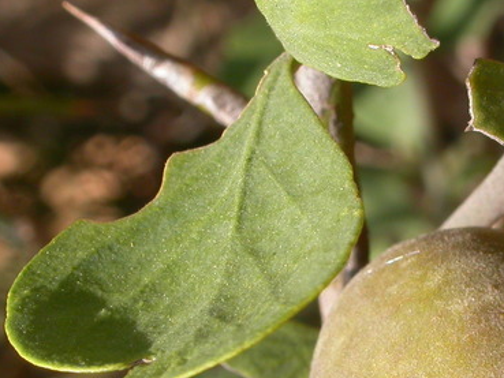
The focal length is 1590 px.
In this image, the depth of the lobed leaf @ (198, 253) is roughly 98 mm.
